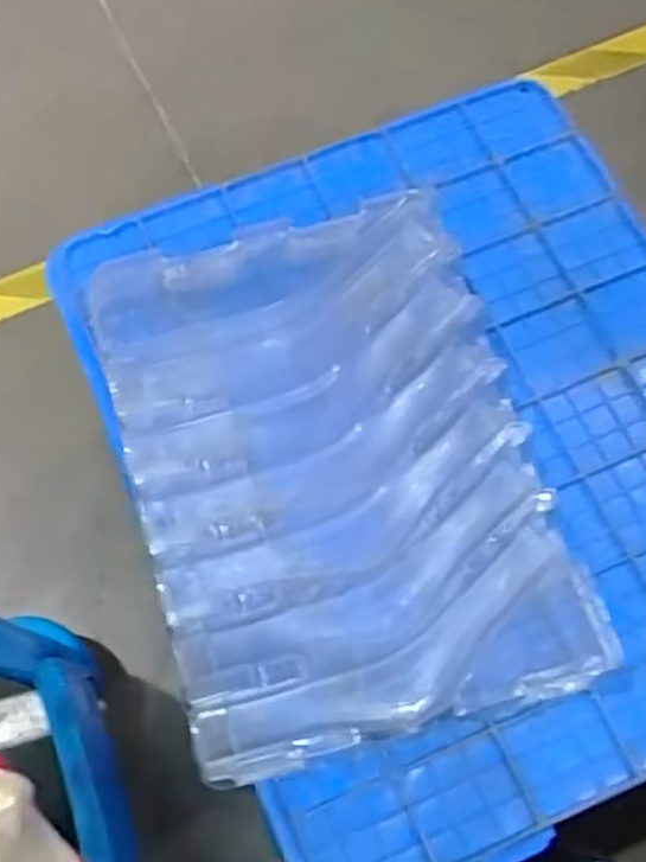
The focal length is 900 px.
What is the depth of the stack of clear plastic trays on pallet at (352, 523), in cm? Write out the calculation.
Edge pixels: (275, 223), (414, 728)
Real span ≈ 38.0 cm
Span in the image = sqrt((414 - 275)^2 + (728 - 223)^2) = 524 px
Depth = focal length * real span / span in the image = 900 * 38.0 / 524 = 65.3 cm
